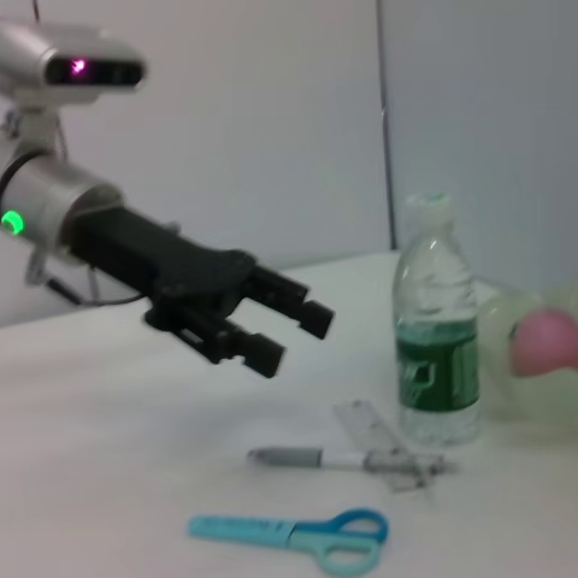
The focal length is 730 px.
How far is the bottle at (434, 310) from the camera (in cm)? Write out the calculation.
True size ≈ 17.8 cm
Opposite edges: (428, 197), (442, 444)
Size in the image = √((442 − 428)² + (444 − 197)²) = 247 px
Distance from the camera = focal length × true size / size in the image = 730 × 17.8 / 247 = 52.6 cm
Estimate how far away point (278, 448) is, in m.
0.521
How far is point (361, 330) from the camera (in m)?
0.762
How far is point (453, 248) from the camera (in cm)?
49.4
